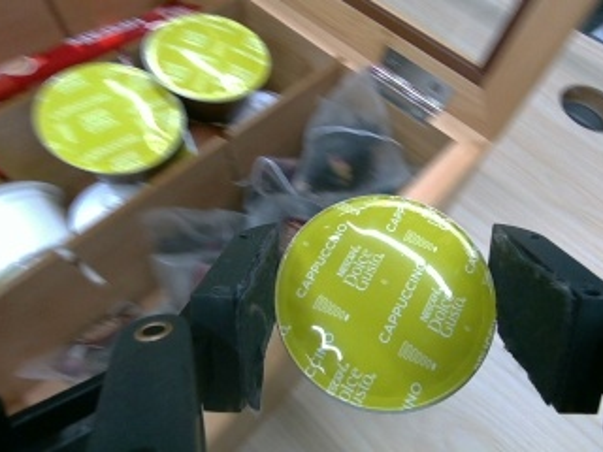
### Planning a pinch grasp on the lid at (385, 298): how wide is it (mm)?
45 millimetres

